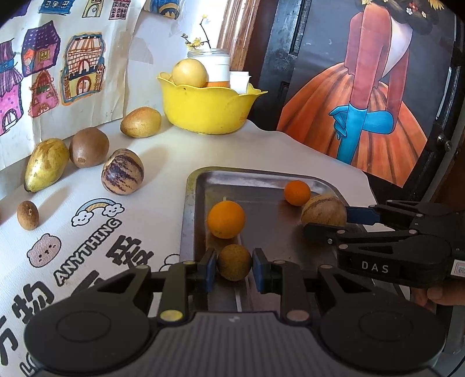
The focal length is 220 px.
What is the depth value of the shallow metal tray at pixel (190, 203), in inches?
I'd say 8.3 in.
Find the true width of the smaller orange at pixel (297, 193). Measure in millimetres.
I'd say 33 mm.
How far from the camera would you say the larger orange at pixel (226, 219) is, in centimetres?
I'd estimate 18.4 cm.
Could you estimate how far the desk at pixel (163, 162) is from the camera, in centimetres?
28.5 cm.
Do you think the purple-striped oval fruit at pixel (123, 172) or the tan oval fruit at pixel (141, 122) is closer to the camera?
The purple-striped oval fruit is nearer the lens.
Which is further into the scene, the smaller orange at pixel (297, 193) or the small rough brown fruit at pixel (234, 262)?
Probably the smaller orange.
